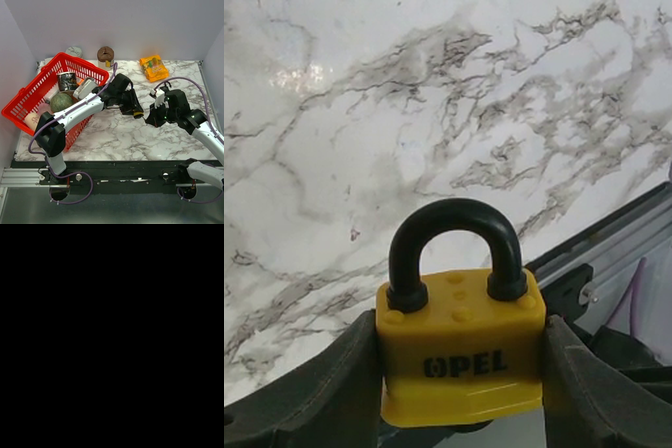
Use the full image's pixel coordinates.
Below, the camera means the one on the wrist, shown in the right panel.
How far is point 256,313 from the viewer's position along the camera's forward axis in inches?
12.09

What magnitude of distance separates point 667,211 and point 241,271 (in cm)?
52.2

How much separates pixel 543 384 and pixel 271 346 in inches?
9.39

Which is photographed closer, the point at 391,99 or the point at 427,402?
the point at 427,402

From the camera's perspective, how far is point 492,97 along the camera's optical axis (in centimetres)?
36.2

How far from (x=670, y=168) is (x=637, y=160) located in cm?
14.3

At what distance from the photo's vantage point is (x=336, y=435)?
9.0 centimetres

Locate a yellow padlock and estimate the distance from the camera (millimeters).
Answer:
(460,348), 127 millimeters

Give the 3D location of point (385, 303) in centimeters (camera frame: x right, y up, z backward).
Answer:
(-1.6, -2.1, -13.4)

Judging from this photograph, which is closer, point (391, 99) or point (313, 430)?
point (313, 430)

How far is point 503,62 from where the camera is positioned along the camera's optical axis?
356mm

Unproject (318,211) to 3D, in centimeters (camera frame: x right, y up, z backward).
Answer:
(-7.5, 0.7, -30.7)

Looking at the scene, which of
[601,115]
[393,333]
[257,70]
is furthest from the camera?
[601,115]

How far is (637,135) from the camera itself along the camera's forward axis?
514 mm

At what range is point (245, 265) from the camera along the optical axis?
29.1cm

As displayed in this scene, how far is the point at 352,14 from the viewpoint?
0.899 feet

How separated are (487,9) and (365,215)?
0.15m

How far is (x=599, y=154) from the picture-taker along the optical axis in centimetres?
48.1
